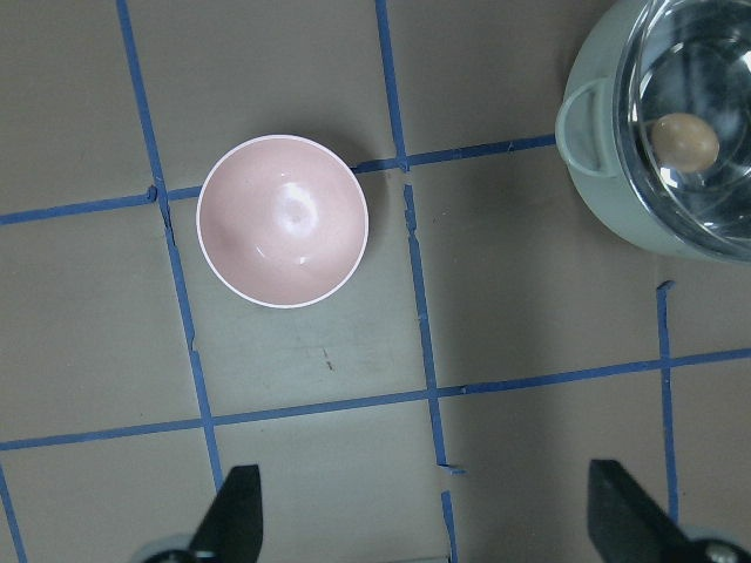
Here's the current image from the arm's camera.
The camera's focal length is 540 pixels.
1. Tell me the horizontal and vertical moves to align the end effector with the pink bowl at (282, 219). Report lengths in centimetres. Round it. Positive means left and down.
(11, -8)
